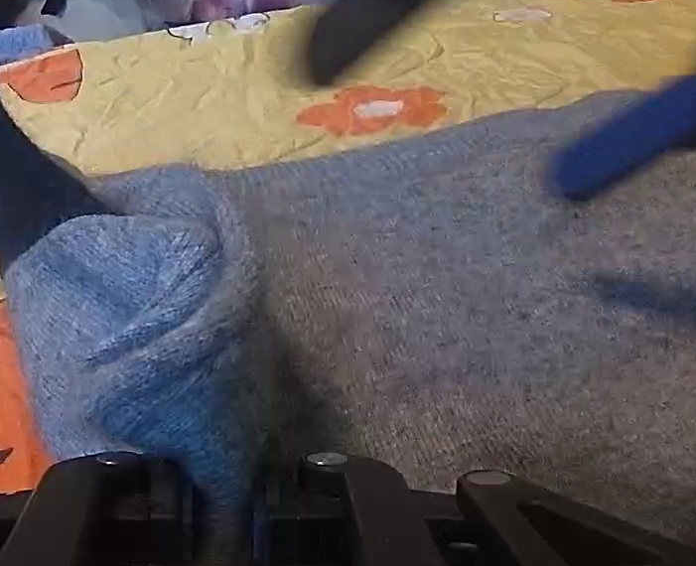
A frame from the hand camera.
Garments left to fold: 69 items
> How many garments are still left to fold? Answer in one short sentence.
There are 69 garments left to fold.
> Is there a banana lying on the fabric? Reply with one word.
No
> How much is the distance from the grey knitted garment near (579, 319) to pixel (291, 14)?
0.574 metres.
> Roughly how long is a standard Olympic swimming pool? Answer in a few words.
About 50 metres
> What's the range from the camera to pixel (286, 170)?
0.351 metres.
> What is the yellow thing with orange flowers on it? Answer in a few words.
A floral-patterned cloth
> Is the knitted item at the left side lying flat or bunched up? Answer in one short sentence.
It is bunched up and folded over on the left side.
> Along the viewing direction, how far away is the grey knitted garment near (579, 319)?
0.225 metres.
